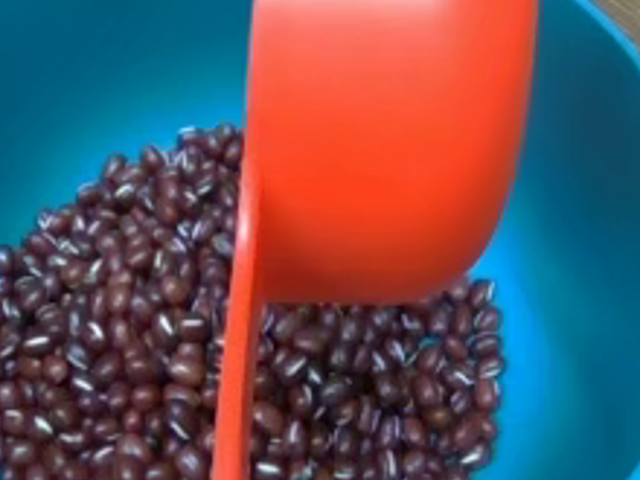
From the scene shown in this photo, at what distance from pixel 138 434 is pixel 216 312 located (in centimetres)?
3.3

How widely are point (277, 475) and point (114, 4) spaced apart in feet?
0.386

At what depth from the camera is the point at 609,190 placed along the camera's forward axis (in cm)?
20.0

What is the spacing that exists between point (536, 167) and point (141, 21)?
0.102m

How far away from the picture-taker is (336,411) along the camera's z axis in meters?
0.202

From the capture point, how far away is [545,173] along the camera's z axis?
0.220 m

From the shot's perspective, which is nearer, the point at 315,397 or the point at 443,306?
the point at 315,397

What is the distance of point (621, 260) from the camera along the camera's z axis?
7.68 inches

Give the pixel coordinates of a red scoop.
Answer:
[397, 45]

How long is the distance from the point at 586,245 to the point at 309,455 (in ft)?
0.244

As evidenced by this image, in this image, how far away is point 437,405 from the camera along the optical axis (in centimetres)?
21.2

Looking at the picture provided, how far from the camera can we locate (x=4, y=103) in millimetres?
220

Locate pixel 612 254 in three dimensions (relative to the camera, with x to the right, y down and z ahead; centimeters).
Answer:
(5.9, 0.3, 19.8)

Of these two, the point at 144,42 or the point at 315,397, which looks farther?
the point at 144,42

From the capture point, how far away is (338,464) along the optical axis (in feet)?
0.647

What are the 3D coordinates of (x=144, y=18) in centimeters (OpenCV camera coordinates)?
(-4.4, -5.5, 23.2)

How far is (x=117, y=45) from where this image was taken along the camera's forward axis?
23.4 centimetres
